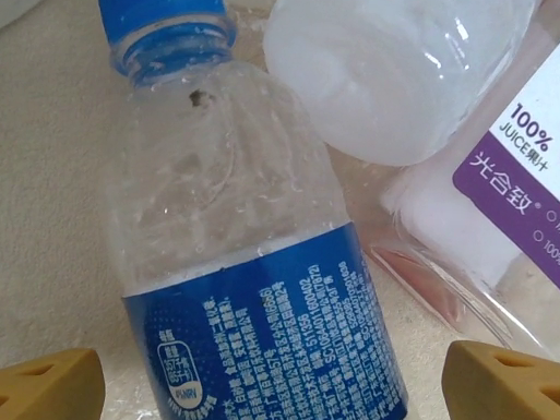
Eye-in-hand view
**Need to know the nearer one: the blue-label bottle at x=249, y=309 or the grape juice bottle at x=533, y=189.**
Weighing the blue-label bottle at x=249, y=309 against the grape juice bottle at x=533, y=189 for camera distance, the nearer is the blue-label bottle.

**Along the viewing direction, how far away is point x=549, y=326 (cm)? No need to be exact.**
The camera is separated from point x=549, y=326 by 11 centimetres.

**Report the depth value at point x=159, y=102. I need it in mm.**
From the viewpoint of this photo, point x=159, y=102 is 90 millimetres away.

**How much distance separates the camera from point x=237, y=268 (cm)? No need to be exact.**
The distance between the lens and point x=237, y=268 is 8 centimetres.

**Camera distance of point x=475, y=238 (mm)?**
The camera sees point x=475, y=238 at a depth of 105 millimetres.

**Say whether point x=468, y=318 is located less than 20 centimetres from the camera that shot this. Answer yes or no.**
Yes

